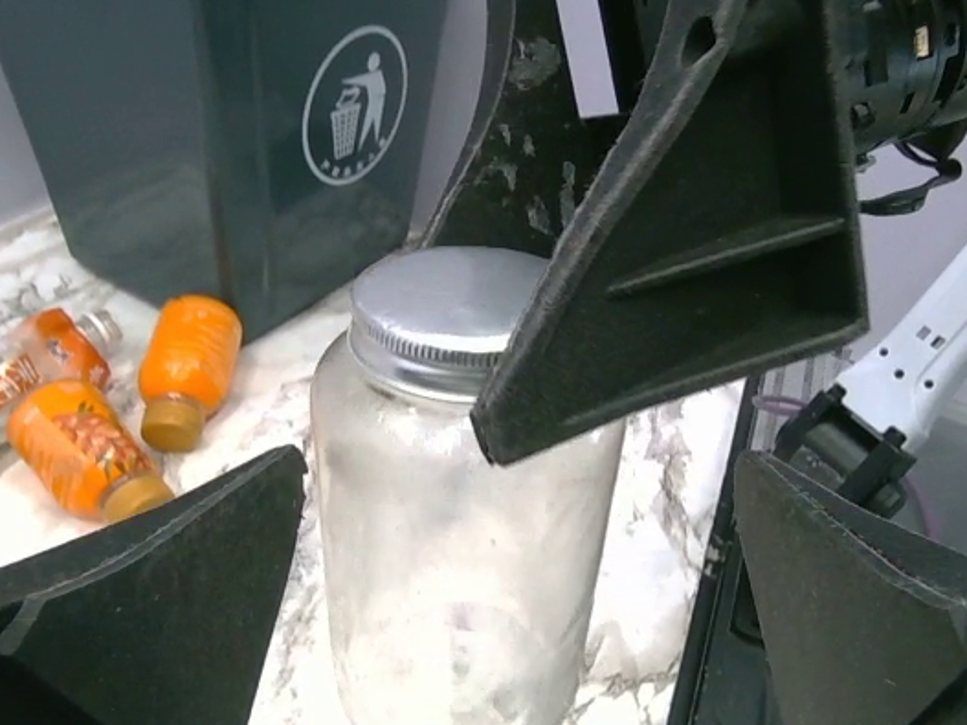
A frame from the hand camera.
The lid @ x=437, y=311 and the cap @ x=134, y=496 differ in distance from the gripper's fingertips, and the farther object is the cap.
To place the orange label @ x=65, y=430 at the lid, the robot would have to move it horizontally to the right in the image.
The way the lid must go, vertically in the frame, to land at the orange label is down.
